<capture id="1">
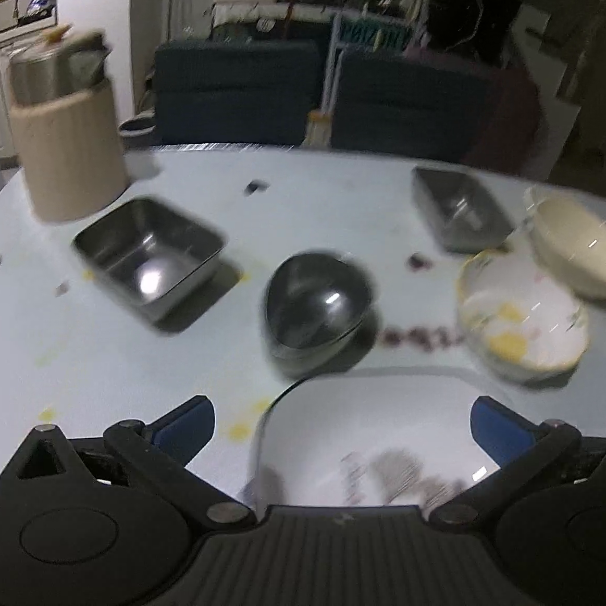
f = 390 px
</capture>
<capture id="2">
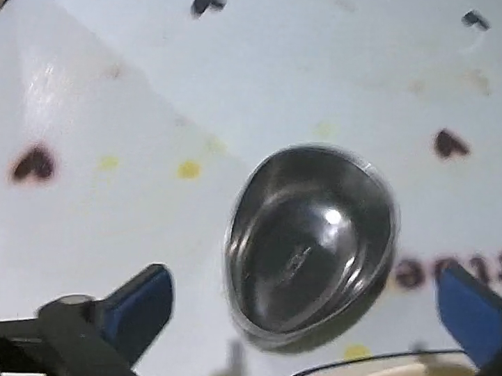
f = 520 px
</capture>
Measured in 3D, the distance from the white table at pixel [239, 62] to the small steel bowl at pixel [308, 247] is 16 cm.
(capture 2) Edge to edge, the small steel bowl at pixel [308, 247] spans 9 cm.
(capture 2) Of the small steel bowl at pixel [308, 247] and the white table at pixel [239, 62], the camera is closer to the small steel bowl.
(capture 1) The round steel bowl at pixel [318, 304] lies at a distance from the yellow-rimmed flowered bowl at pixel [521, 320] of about 22 cm.
